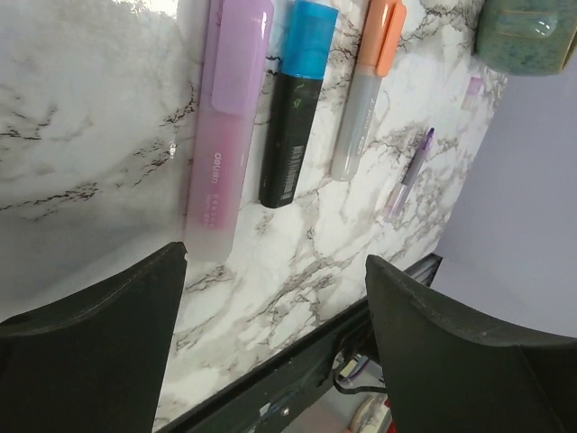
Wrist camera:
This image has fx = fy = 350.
> How far off is the orange cap from whoever took this picture, in cm? Roughly is fine.
Roughly 20 cm.
> Estimate how far the orange cap sits to the left or right of the gripper tips. Report lengths in cm. Roughly is fine.
6 cm right.
> What is the forward (approach-axis) distance from the jaw tips to the marker seen at [239, 23], in cm? Roughly is fine.
Roughly 7 cm.
> Where does the marker seen at [239, 23] sit, left or right, with respect to the gripper?
Left.
